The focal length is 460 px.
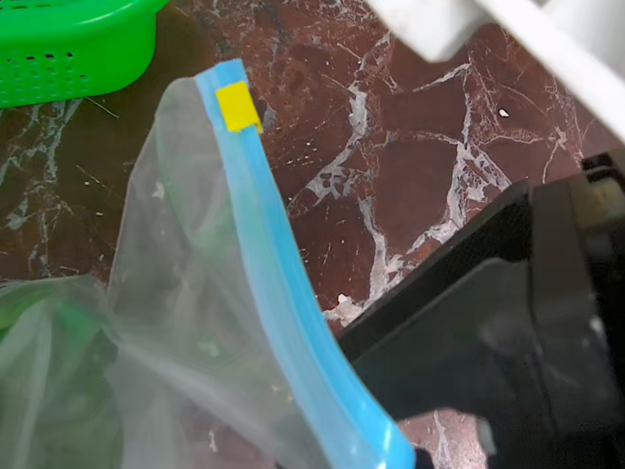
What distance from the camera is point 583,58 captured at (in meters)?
0.06

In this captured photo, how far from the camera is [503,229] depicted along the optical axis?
11.8cm

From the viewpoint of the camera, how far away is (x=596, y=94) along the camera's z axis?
6.2 centimetres

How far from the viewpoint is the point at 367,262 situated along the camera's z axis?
28.6 centimetres

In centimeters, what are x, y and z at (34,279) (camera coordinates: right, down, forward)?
(-13.7, 2.1, 27.0)

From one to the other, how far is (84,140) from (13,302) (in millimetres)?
89

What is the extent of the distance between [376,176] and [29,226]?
0.632 ft

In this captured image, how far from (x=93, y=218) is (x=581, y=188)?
0.841 ft

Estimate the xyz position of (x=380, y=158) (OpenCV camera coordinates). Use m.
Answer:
(0.048, -0.049, 0.308)

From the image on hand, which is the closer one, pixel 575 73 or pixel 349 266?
pixel 575 73

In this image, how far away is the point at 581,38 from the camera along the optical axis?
0.255ft

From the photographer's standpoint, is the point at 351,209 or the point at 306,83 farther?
the point at 306,83

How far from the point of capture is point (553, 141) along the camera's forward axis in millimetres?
326

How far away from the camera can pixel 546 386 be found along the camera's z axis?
0.206 ft

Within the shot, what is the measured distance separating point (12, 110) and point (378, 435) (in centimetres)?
29.5

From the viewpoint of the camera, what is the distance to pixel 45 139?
293 mm

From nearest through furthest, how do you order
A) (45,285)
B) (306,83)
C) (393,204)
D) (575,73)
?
(575,73) → (45,285) → (393,204) → (306,83)

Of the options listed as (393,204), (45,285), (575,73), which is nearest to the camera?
(575,73)

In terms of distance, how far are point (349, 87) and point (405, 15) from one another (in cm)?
25.4

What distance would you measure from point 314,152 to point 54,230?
14.7 centimetres

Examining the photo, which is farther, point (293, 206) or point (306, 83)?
point (306, 83)

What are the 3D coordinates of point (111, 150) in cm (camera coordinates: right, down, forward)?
(-11.2, -4.6, 29.4)

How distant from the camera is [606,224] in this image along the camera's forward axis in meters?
0.08
